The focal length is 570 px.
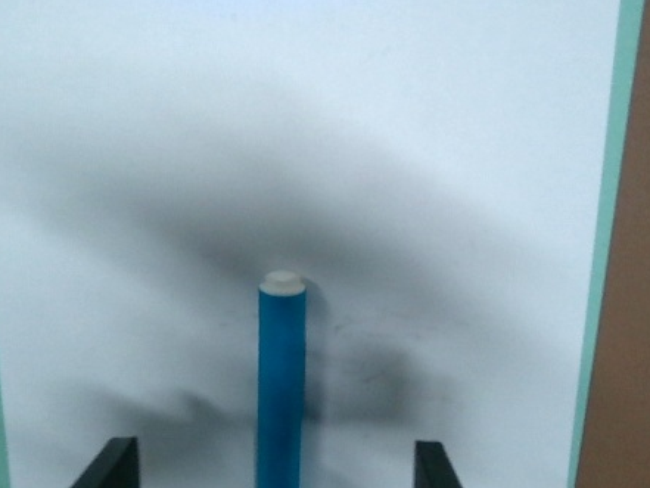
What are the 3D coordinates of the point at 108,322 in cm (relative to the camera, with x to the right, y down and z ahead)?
(-7.6, 2.7, 19.9)

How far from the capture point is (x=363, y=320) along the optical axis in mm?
200

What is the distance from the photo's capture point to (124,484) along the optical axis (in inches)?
5.52

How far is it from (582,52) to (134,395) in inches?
7.60

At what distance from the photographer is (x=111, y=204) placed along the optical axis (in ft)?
0.629

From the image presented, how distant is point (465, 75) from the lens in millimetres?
187

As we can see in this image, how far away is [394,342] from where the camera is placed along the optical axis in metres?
0.202

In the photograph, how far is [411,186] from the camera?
0.631 feet

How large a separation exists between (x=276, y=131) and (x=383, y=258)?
0.056 metres

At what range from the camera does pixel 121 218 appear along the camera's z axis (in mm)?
193

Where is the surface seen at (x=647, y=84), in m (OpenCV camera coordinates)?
(0.107, -0.053, 0.189)

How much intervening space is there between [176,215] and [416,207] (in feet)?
0.267

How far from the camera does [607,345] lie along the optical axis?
0.205 metres

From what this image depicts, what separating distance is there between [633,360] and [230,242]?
0.151 m

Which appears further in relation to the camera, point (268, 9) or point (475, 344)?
point (475, 344)

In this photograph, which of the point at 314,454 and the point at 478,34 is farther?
the point at 314,454

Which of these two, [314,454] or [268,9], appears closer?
[268,9]

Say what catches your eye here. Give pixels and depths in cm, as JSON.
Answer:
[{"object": "blue marker", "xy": [282, 385], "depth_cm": 18.9}, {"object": "white board", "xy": [285, 121], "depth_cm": 18.8}]
